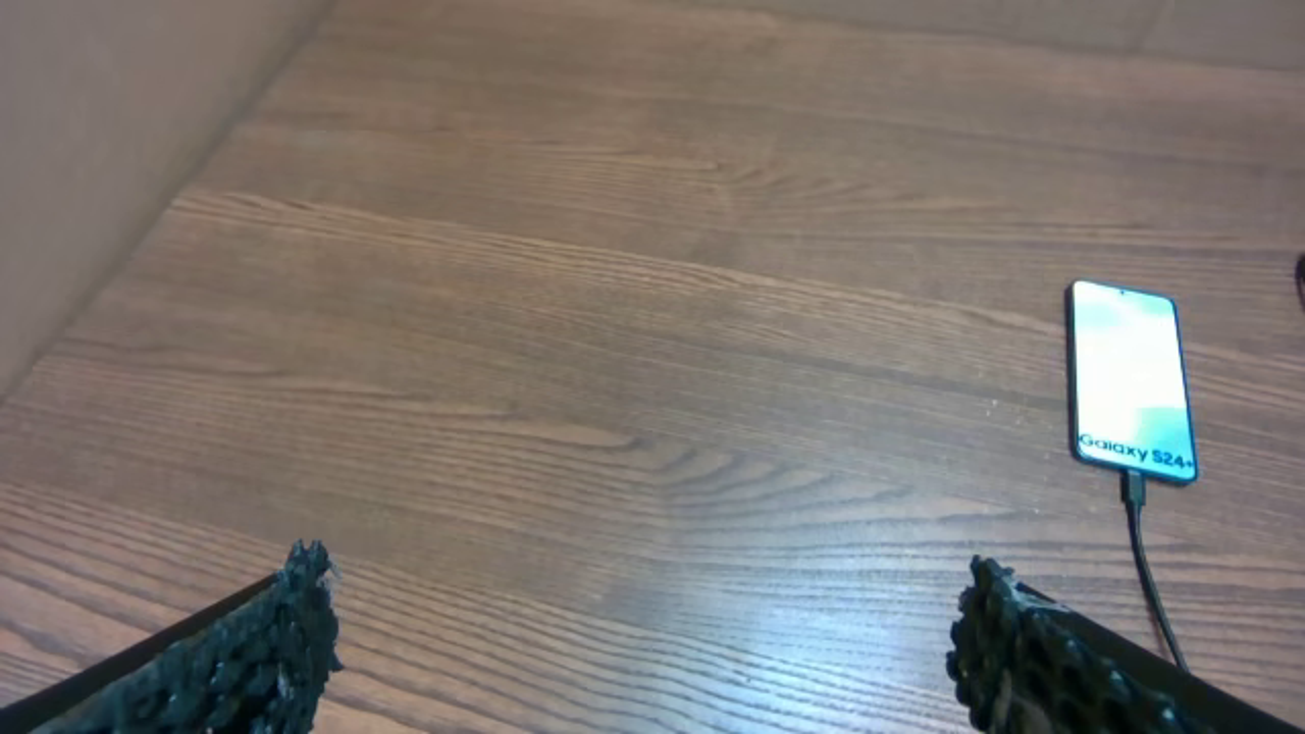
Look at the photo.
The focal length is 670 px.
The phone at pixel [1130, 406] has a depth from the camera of 45.8 cm.
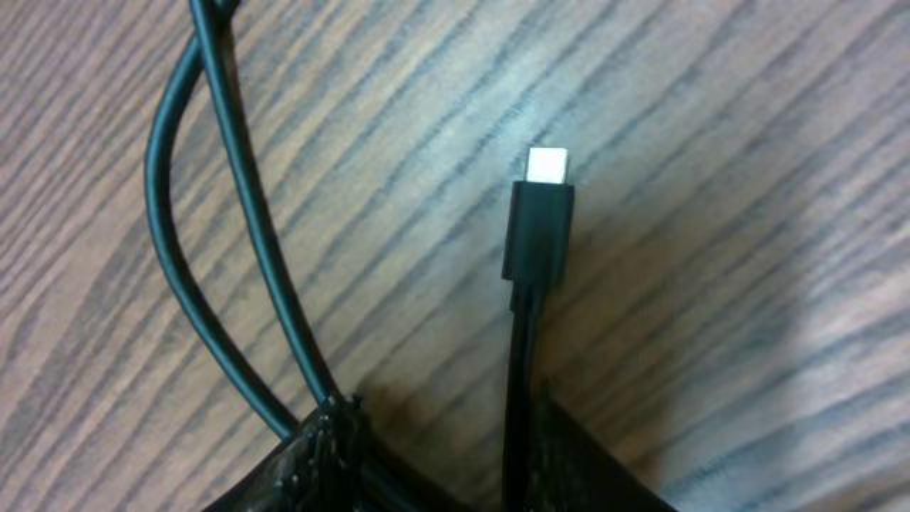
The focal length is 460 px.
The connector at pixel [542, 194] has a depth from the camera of 9.3 cm.
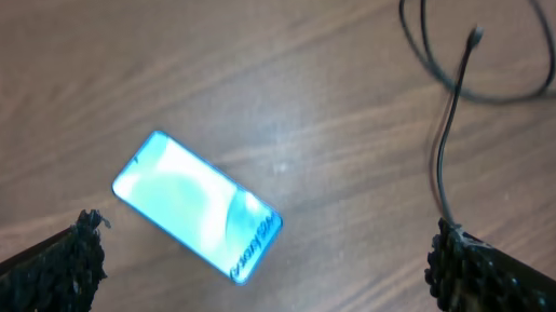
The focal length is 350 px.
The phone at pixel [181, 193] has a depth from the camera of 33.7 cm.
